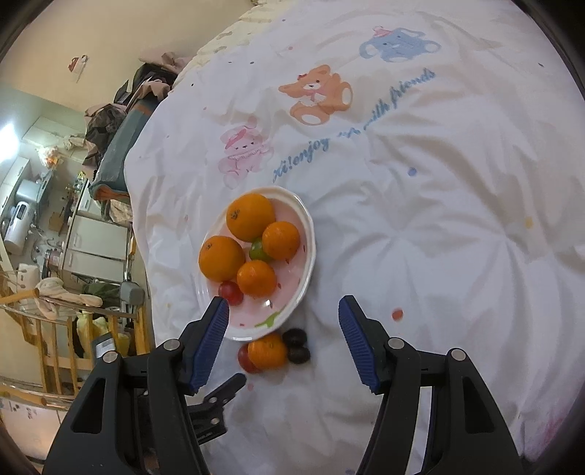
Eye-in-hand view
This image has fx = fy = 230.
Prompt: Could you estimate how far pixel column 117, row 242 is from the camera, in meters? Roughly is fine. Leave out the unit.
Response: 2.17

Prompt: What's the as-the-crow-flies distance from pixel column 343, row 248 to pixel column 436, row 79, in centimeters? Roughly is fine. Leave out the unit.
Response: 23

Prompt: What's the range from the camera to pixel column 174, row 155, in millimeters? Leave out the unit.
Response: 493

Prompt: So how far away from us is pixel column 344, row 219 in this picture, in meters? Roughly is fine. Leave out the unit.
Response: 0.22

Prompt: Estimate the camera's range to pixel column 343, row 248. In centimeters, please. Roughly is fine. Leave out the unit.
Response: 22

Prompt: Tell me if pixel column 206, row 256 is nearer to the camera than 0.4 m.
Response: yes

